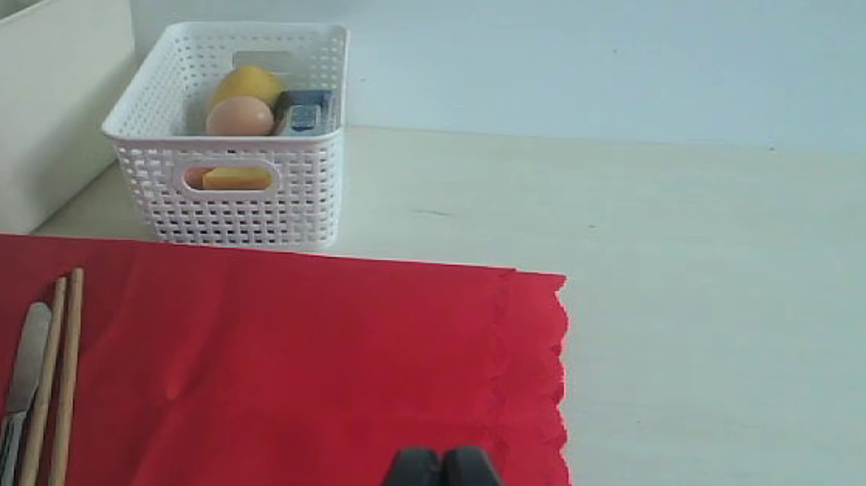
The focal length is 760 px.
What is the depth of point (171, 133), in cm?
60.2
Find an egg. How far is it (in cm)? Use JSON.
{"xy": [243, 113], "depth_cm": 57.9}
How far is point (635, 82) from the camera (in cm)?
64.2
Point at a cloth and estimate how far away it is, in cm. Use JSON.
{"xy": [254, 384], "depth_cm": 41.6}
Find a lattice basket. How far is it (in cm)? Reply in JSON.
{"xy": [154, 124], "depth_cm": 56.3}
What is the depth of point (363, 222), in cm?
55.9
